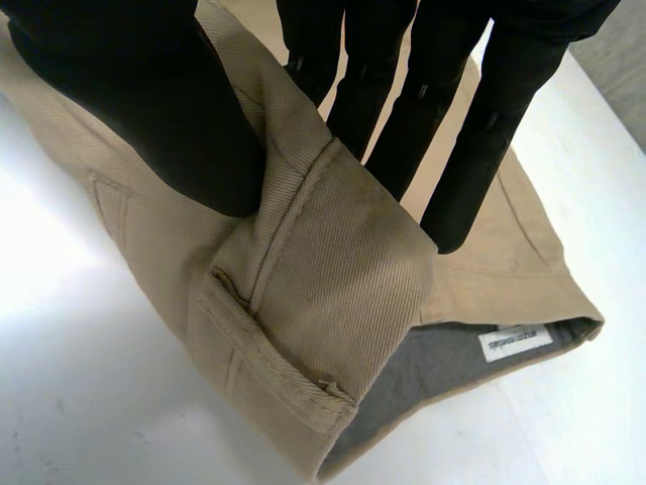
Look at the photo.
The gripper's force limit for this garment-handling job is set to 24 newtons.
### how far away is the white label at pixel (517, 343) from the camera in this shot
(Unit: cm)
27.7

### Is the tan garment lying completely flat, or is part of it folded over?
Part of it is folded over

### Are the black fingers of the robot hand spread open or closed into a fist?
Spread open

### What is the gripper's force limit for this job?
The gripper's force limit is 24 newtons.

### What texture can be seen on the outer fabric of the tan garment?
The fabric has a fine diagonal ribbed weave.

